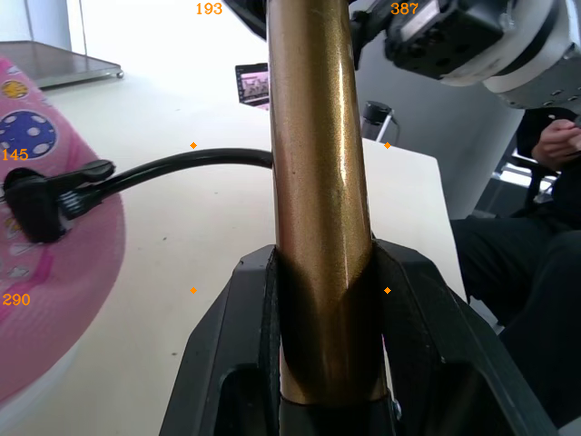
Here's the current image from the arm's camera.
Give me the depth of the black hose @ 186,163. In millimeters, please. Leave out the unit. 153
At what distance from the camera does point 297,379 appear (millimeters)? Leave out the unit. 84
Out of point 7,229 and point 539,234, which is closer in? point 7,229
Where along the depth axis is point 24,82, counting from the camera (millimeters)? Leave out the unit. 173
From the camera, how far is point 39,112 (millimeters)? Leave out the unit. 173
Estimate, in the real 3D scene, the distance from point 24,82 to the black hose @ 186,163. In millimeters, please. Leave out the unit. 99
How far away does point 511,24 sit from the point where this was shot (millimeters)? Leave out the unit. 151
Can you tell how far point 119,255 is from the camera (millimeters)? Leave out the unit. 166
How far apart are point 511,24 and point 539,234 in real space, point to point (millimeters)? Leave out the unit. 913
